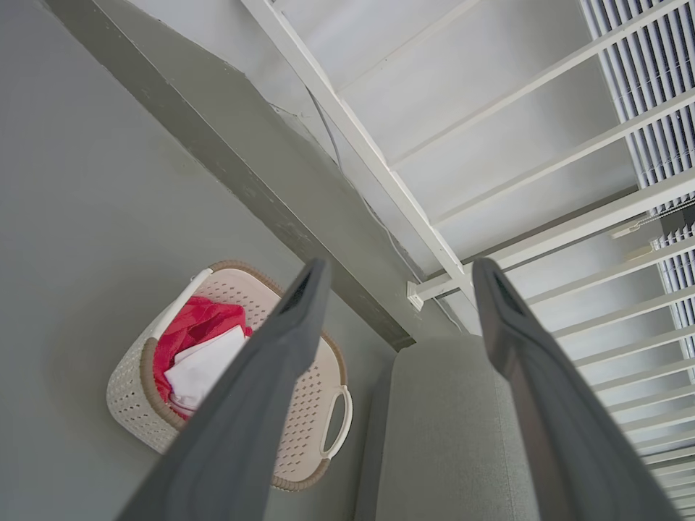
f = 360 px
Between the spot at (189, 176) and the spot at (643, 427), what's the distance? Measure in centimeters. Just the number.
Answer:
163.1
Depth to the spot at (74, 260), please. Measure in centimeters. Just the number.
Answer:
45.7
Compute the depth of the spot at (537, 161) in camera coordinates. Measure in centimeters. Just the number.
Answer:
93.3
